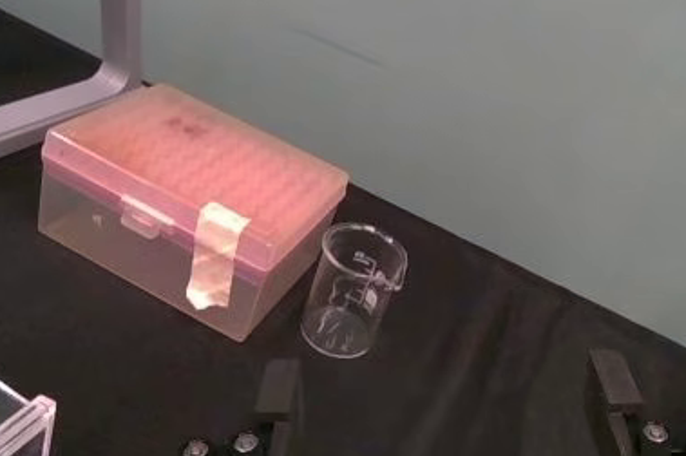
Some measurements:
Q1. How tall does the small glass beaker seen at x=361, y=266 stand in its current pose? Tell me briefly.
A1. It's 47 mm tall.

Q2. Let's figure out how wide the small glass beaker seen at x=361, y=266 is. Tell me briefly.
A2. It measures about 34 mm.

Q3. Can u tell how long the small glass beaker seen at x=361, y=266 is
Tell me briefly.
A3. Approximately 60 mm.

